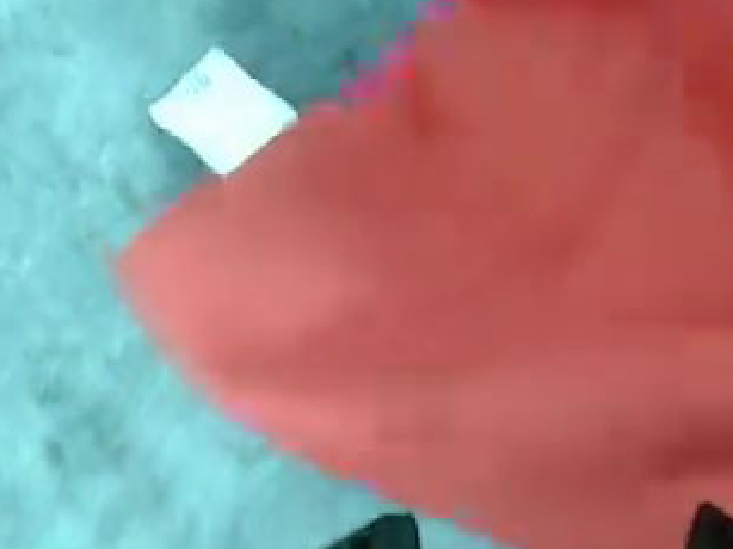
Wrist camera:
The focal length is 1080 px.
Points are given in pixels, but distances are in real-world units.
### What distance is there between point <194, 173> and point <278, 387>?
About 3.8 centimetres apart.

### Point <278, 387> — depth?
Looks like 18.4 centimetres.

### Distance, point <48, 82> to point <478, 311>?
About 7.8 centimetres apart.

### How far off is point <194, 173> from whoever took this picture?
Close to 18.4 centimetres.

